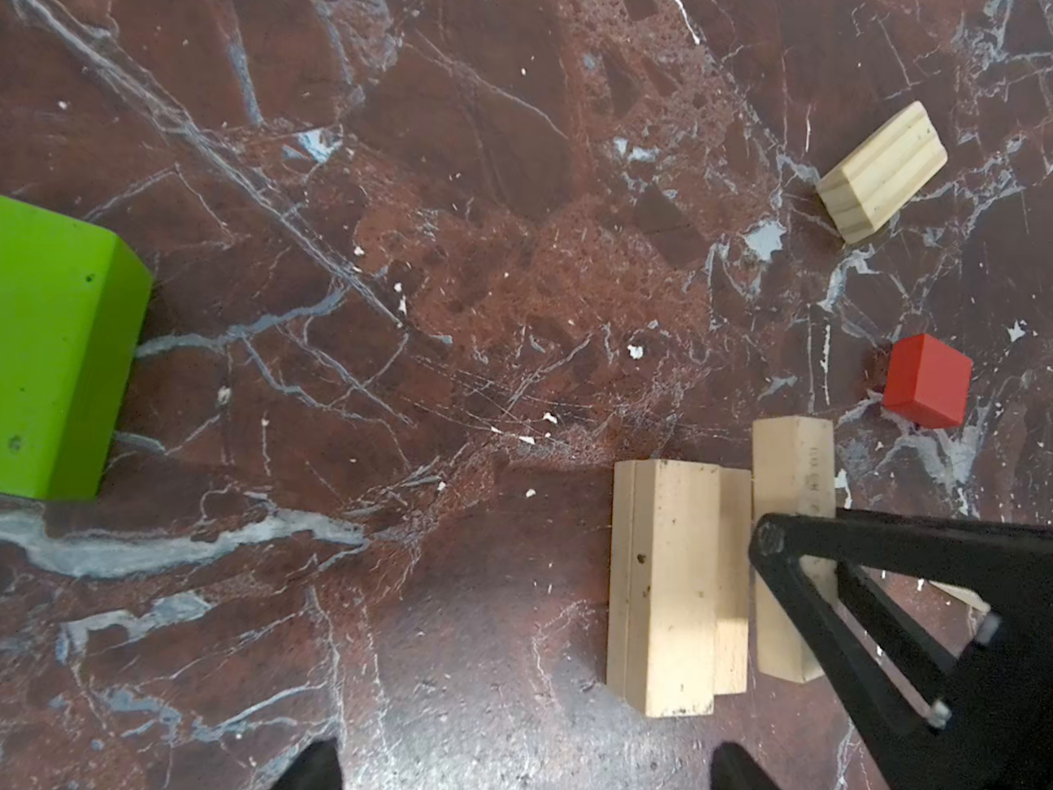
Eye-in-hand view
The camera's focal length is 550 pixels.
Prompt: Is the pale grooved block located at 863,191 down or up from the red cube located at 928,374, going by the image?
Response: up

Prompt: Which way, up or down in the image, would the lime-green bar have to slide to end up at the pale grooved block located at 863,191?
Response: up

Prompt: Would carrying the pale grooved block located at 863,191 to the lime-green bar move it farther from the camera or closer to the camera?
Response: closer

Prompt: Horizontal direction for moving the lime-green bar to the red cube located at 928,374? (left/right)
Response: right

